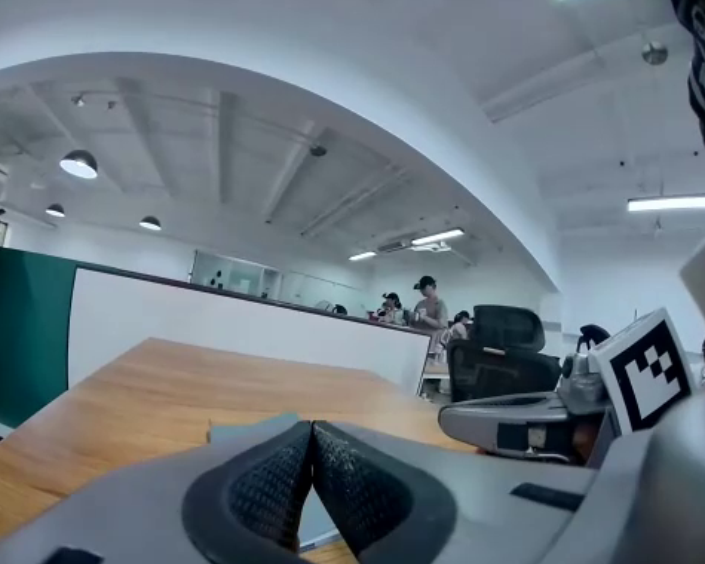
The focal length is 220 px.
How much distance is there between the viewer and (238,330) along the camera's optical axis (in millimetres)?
801

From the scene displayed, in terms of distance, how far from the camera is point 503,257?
4.58 metres

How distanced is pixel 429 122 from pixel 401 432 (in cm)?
202.8

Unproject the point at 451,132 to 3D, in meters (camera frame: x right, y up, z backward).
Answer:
(0.881, 1.280, -1.765)

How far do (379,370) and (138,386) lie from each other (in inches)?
42.27

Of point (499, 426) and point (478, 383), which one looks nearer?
point (499, 426)

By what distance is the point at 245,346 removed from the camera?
813 mm

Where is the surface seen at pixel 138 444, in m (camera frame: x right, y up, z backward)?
(-0.274, -0.210, -0.163)

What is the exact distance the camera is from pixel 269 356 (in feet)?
2.83

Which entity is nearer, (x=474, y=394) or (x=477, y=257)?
(x=474, y=394)

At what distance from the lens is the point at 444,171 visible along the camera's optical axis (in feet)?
5.28

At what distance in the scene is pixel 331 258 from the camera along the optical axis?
6114 millimetres

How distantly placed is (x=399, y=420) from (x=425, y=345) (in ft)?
2.87

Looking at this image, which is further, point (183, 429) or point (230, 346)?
point (230, 346)

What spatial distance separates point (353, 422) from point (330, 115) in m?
1.56

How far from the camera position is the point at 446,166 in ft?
5.33

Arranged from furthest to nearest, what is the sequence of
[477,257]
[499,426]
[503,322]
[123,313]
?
[477,257] > [503,322] > [123,313] > [499,426]

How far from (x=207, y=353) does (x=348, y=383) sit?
1.717 ft

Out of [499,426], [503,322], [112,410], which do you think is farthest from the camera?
[503,322]

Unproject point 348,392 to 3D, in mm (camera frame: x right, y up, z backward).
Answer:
(-6, -351, -664)

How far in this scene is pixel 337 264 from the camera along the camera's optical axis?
6.13 metres

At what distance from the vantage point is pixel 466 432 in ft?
0.48

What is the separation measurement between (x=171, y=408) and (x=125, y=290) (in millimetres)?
637
